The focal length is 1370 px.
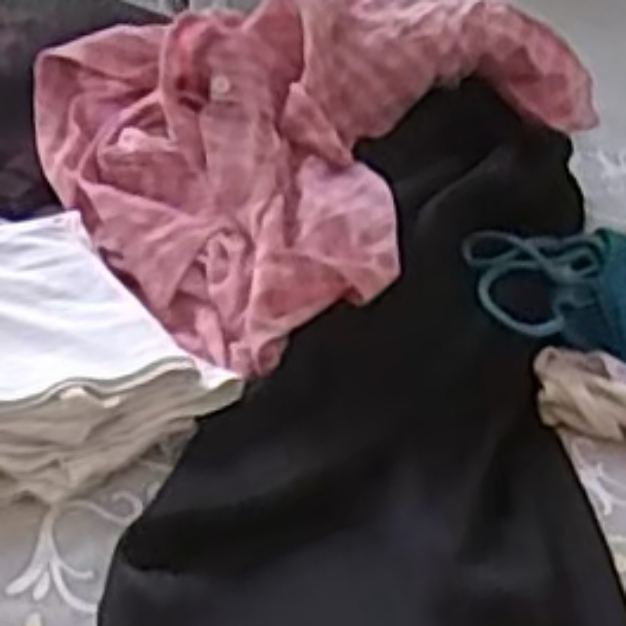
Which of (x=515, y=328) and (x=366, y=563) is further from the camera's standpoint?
(x=515, y=328)

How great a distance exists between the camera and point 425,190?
3.151 feet

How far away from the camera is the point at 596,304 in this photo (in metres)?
0.984

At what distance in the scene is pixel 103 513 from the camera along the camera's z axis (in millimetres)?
796

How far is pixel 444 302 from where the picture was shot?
0.935m

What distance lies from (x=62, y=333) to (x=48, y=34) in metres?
0.373

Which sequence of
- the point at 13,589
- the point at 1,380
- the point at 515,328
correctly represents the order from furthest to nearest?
the point at 515,328 > the point at 1,380 > the point at 13,589

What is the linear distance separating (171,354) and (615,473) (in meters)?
0.294

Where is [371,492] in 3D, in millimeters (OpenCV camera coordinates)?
(34, 106, 815)

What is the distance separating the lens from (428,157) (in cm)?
100.9

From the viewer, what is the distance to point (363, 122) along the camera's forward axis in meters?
1.037

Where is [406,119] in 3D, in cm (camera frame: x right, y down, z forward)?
(7.1, -14.7, 104.8)

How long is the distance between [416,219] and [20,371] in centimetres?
29.2

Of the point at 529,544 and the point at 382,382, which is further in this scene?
the point at 382,382

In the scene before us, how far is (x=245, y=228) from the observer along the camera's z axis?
944 millimetres

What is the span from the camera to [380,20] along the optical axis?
1.045 meters

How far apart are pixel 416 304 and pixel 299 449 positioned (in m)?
0.153

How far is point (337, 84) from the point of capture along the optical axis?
1.025 meters

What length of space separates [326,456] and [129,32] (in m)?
0.440

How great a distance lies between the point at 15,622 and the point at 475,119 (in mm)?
524

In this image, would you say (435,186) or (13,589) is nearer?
(13,589)

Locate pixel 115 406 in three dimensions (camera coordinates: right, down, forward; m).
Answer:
(-0.120, 0.057, 0.821)

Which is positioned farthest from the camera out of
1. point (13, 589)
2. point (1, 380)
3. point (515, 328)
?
point (515, 328)
